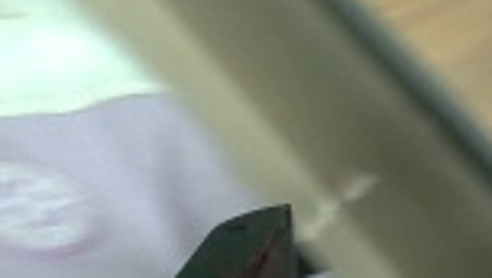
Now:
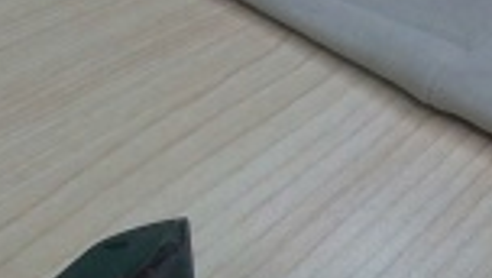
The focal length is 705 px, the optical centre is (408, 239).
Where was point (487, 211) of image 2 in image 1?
out of view
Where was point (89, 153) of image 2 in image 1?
out of view
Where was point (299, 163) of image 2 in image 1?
out of view
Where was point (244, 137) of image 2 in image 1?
out of view
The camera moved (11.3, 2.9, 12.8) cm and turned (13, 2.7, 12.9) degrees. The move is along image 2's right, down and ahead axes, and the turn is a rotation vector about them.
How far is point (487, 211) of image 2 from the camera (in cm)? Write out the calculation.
Match in image 1: out of view, so can't triangulate
Estimated depth ~ 15.8 cm
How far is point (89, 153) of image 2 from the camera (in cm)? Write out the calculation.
Match in image 1: out of view, so can't triangulate
Estimated depth ~ 16.1 cm
